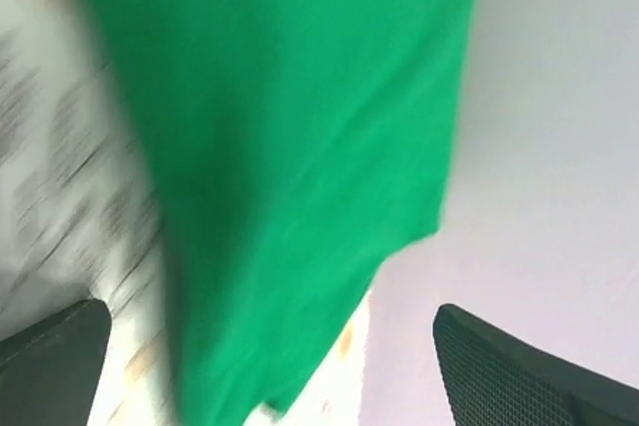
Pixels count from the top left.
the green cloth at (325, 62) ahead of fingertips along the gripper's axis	5.8 cm
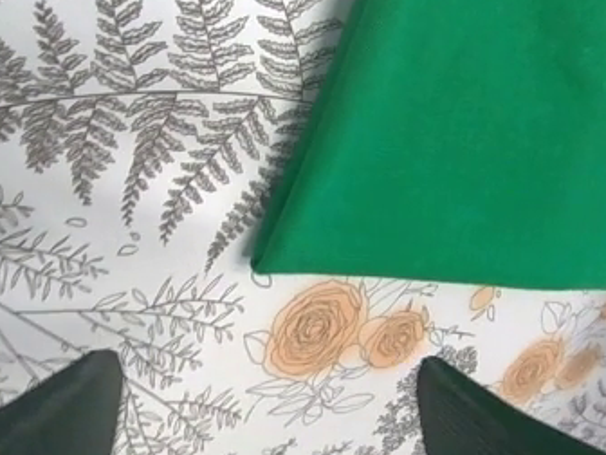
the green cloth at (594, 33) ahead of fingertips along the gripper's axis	11.2 cm
